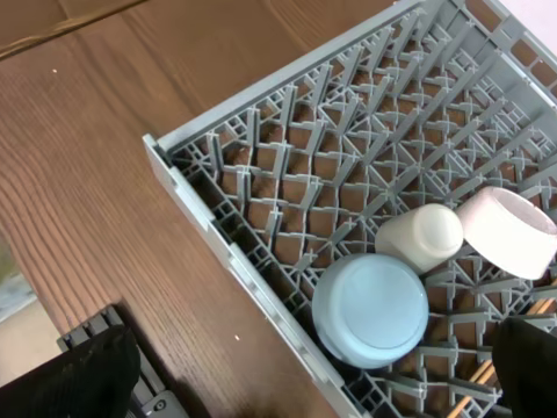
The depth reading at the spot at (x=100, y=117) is 499 mm.
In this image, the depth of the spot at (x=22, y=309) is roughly 923 mm.
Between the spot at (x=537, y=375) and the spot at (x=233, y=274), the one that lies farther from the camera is the spot at (x=233, y=274).
